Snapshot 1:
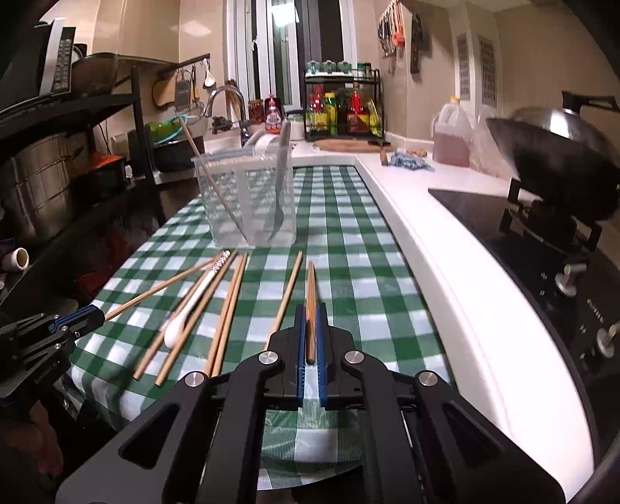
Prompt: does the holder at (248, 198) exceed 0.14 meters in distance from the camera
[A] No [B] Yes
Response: [B]

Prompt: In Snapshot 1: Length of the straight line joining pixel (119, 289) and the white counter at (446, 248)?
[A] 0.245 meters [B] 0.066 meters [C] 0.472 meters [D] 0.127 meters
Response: [C]

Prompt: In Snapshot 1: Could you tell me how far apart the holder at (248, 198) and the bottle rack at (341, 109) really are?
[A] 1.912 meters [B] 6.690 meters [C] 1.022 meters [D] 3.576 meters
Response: [C]

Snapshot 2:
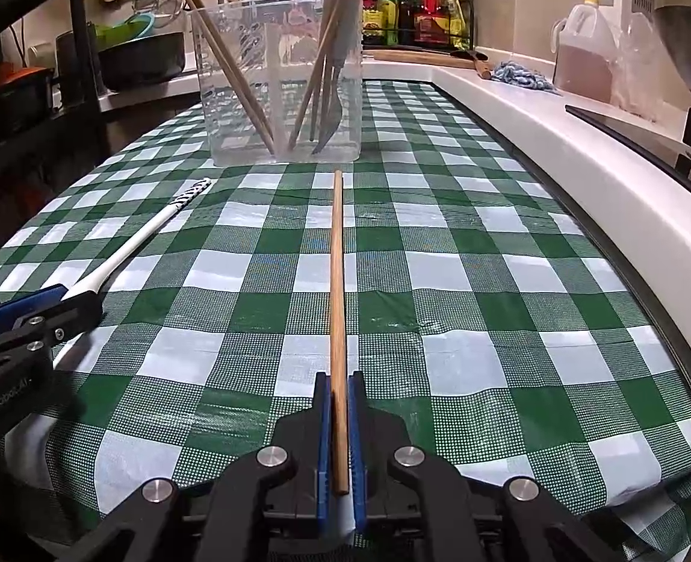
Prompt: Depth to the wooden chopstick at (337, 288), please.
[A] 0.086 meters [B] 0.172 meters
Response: [B]

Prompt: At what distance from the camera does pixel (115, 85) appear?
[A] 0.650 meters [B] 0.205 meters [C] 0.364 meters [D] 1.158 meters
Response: [A]

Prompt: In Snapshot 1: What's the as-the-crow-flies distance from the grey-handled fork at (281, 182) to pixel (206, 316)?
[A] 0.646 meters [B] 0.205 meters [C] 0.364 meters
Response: [B]

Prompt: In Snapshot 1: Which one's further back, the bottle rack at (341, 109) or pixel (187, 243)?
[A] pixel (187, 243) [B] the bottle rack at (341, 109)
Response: [B]

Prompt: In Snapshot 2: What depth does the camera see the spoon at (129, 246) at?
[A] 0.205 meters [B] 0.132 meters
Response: [A]

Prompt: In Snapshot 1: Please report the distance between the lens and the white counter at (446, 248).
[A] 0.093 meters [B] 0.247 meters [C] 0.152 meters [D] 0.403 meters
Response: [B]

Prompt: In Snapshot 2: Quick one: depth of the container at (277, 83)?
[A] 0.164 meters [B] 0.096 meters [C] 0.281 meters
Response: [C]

